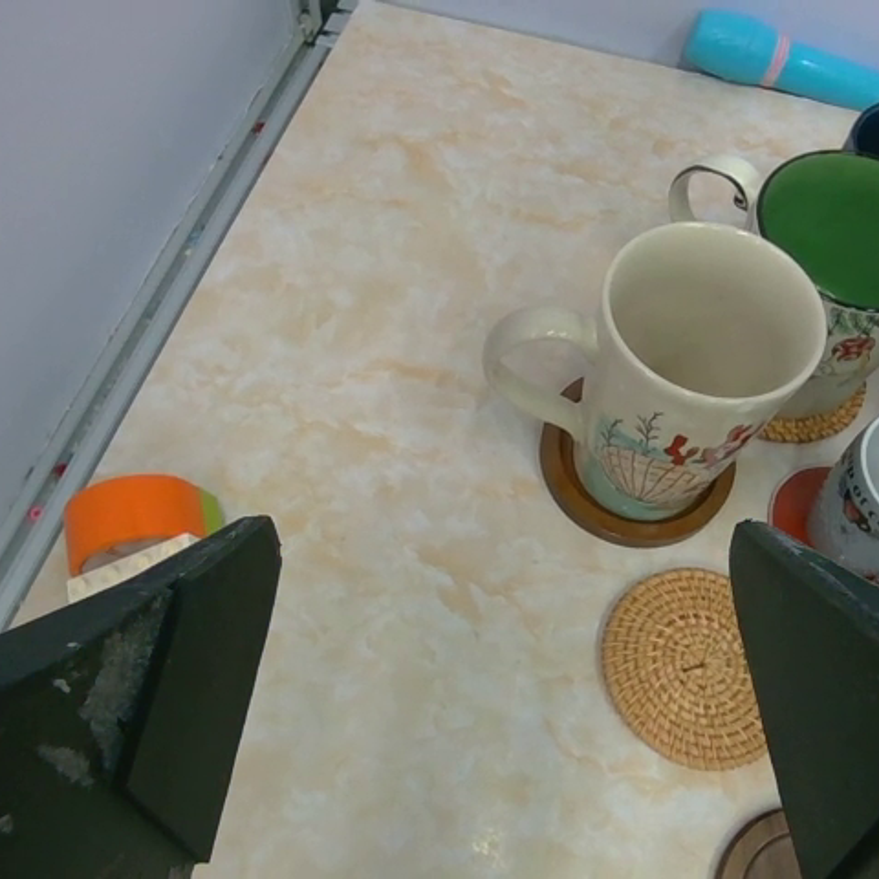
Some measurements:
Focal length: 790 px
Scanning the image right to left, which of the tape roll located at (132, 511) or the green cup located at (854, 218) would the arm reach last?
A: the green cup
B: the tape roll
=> B
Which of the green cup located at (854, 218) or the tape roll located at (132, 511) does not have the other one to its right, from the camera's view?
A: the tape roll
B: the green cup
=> B
